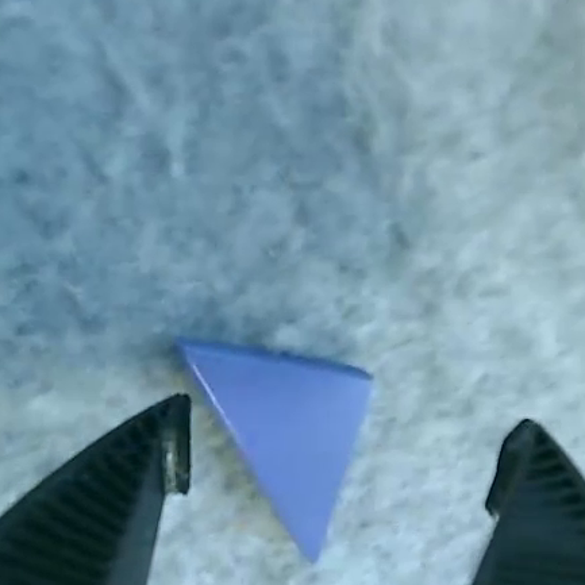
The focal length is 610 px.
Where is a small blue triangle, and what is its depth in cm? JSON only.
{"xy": [289, 427], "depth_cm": 13.4}
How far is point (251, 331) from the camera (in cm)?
14.0
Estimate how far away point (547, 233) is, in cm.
16.6
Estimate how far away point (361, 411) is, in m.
0.138
